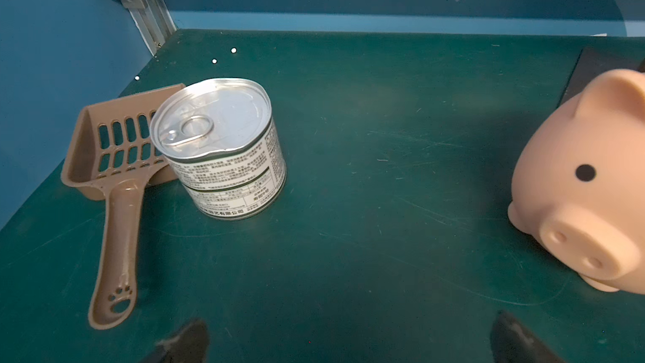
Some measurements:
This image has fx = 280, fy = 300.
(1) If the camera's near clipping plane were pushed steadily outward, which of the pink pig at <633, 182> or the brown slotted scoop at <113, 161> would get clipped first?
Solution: The pink pig
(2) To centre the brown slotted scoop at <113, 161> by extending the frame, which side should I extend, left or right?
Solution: Left
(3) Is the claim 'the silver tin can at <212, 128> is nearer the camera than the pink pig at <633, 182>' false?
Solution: Yes
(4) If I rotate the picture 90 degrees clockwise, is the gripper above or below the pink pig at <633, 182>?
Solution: Above
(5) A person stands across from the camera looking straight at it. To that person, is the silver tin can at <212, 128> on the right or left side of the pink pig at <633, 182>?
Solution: Right
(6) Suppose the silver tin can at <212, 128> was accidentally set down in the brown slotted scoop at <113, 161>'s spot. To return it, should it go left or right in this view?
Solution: Right
